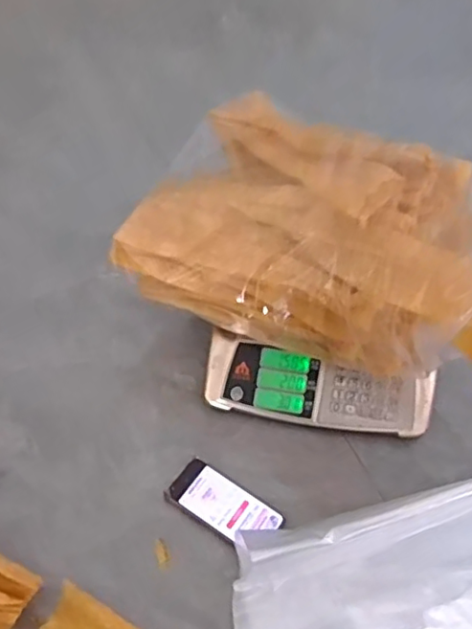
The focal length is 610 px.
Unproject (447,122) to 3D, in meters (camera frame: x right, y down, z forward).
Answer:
(0.406, -0.347, 1.302)

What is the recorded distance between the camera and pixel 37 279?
98.0cm

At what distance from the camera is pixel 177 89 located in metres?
1.297

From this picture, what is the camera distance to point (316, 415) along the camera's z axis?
34.54 inches

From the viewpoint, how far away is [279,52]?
1421 mm

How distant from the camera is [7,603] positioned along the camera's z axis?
0.638 meters

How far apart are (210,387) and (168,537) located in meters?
0.226

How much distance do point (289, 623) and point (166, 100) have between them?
0.988 meters

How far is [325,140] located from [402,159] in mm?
106

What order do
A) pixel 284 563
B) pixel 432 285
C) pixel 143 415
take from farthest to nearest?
pixel 143 415, pixel 284 563, pixel 432 285

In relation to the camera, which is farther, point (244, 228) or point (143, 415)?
point (143, 415)

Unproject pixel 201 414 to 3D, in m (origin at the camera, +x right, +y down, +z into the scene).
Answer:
(-0.051, 0.152, 0.879)

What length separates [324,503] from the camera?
84.5 centimetres

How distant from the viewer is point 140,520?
784 millimetres

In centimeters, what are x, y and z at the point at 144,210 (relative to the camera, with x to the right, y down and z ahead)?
(-12.2, -12.5, 84.5)

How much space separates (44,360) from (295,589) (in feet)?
1.634

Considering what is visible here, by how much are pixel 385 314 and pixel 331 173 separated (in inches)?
7.10

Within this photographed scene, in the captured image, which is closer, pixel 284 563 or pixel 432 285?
pixel 432 285

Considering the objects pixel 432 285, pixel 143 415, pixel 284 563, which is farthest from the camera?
pixel 143 415

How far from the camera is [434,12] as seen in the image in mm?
1496

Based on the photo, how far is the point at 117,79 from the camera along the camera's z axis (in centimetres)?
126.3

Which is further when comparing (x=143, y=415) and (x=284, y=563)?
(x=143, y=415)

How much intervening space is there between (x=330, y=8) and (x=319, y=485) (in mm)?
1120
